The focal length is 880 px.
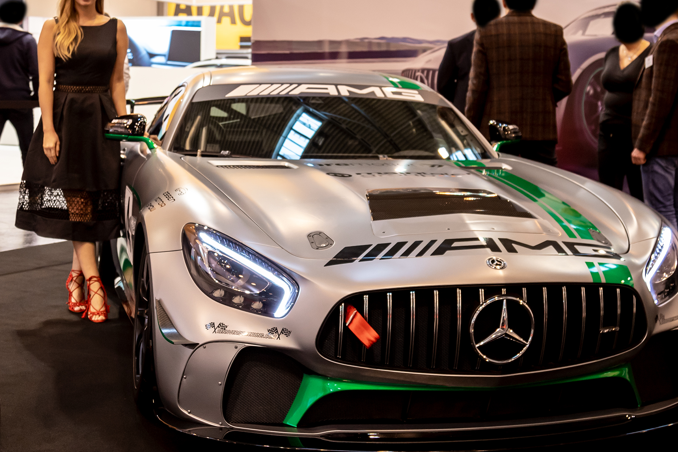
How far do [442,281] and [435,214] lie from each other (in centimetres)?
37

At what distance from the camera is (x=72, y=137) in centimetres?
403

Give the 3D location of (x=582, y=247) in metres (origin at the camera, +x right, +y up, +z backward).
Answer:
(0.71, -0.06, -2.59)

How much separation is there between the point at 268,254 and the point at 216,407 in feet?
1.43

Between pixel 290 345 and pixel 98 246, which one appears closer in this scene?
pixel 290 345

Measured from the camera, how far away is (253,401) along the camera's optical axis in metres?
2.37

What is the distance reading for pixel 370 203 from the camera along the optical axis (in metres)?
2.75

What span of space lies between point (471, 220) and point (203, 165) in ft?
3.46

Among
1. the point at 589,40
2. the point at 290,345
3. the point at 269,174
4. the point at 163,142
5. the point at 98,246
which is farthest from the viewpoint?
the point at 589,40

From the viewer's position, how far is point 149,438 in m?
2.79

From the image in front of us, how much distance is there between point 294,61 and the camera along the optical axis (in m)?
7.91

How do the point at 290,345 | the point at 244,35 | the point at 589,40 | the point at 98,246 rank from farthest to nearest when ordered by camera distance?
1. the point at 244,35
2. the point at 589,40
3. the point at 98,246
4. the point at 290,345

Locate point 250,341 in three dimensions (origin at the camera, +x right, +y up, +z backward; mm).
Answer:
(-233, -305, -2336)

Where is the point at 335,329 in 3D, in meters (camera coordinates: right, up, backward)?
(-0.01, -0.27, -2.32)

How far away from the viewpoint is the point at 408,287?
2.33 meters

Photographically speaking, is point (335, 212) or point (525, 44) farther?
point (525, 44)

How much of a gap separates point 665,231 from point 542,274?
27.6 inches

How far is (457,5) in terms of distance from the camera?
7.27 meters

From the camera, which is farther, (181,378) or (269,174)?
(269,174)

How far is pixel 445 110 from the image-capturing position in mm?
3975

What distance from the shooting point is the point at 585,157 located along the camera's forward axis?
7.04 meters

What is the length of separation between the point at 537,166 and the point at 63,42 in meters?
2.18

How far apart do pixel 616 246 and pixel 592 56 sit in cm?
460
